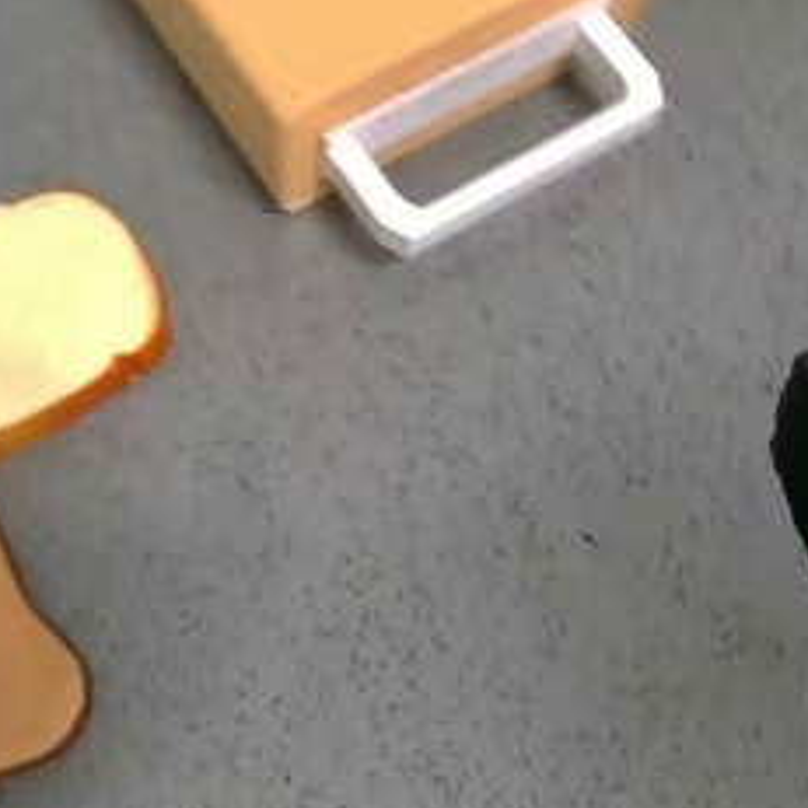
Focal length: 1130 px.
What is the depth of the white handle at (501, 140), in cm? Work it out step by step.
Physical span: about 6.3 cm
Edge pixels: (461, 68), (529, 190)
Span in pixels = sqrt((529 - 461)^2 + (190 - 68)^2) = 140 px
Distance from the camera = focal length * physical span / span in pixels = 1130 * 6.3 / 140 = 50.9 cm
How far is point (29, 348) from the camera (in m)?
0.479
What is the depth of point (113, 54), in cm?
55.6
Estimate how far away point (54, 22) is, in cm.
56.3
